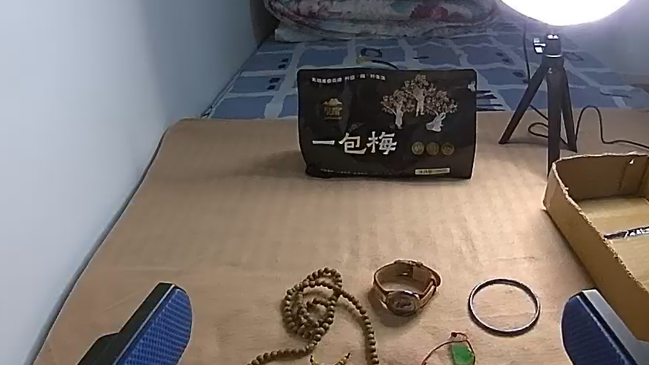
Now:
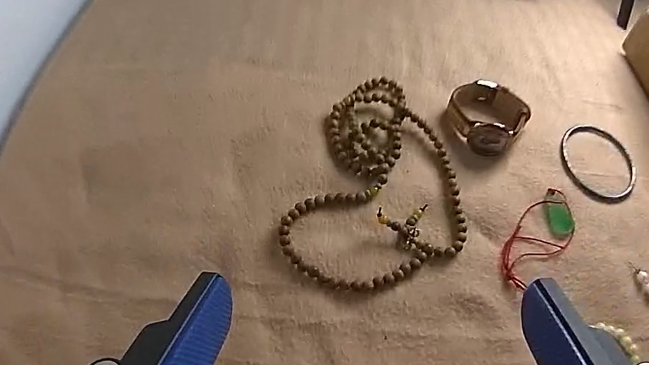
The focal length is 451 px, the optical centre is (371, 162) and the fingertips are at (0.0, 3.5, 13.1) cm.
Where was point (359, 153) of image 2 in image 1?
[303, 322]
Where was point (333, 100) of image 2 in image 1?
[288, 287]
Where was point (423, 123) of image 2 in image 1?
[352, 298]
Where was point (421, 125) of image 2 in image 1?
[351, 299]
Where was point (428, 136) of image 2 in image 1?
[355, 307]
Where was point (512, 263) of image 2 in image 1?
out of view
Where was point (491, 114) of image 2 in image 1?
[410, 284]
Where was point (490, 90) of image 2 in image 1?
[408, 266]
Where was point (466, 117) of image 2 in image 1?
[383, 290]
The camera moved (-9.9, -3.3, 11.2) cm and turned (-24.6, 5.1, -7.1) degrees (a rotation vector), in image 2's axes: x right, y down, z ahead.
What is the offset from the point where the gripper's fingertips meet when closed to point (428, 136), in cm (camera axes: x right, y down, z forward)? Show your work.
Same point in image 1: (355, 307)
Lens distortion: small
Without the rotation = (355, 307) rotated by (24.6, -5.1, 7.1) degrees = (310, 104)
Shift in x = 310 - 428 = -118 px
Pixels from centre = 310 - 371 = -61 px
Depth = (focal length * move right - pixels from centre * move ahead) / shift = (451 * (-9.9) - (-61) * 11.2) / (-118) = (-4464.9 - (-683.2)) / (-118) = -3781.7 / (-118) = 32.0 cm
Right of the camera = (x - centre x) * depth / focal length = (428 - 371) * 32.0 / 451 = 4.0 cm
Down from the camera = (y - centre y) * depth / focal length = (136 - 162) * 32.0 / 451 = -1.8 cm
Offset = (right, down, depth) - fingertips = (4.0, -1.8, 32.0) - (0.0, 3.5, 13.1) = (4.0, -5.3, 18.9) cm
Between the fingers? no
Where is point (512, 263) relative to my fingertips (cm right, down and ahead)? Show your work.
Same point in image 1: out of view, so can't triangulate
Depth: about 26.9 cm
Right of the camera: about 8.8 cm
Down from the camera: about 6.4 cm
Offset = (right, down, depth) - fingertips = (8.8, 6.4, 26.9) - (0.0, 3.5, 13.1) = (8.8, 2.9, 13.8) cm
Between the fingers? no
